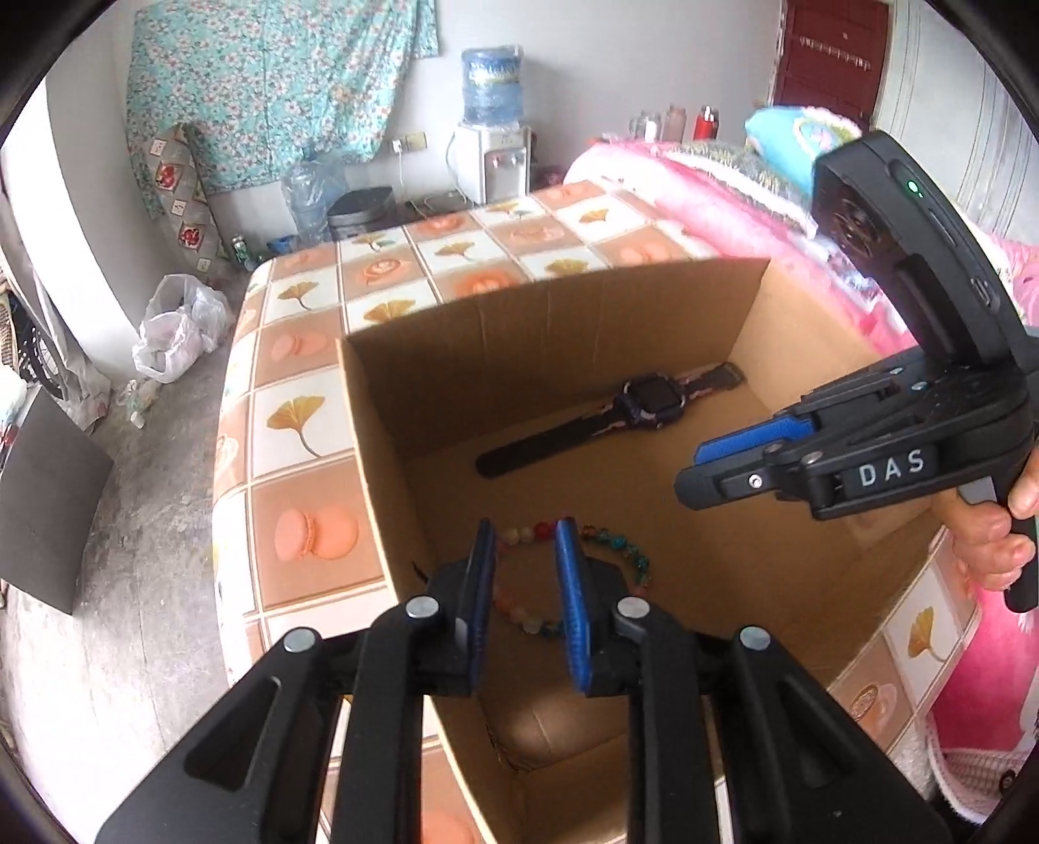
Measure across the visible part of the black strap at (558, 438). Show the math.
Physical size ≈ 11.0 cm
Edge pixels: (476, 470), (622, 414)
Apparent size = √((622 − 476)² + (470 − 414)²) = 156 px
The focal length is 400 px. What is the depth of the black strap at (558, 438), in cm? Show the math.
Distance from the camera = focal length × physical size ÷ apparent size = 400 × 11.0 ÷ 156 = 28.2 cm
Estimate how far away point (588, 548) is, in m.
0.23
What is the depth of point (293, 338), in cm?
34.3
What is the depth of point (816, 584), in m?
0.21
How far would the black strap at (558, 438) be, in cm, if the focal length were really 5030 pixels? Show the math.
Distance from the camera = focal length × physical size ÷ apparent size = 5030 × 11.0 ÷ 156 = 354.7 cm
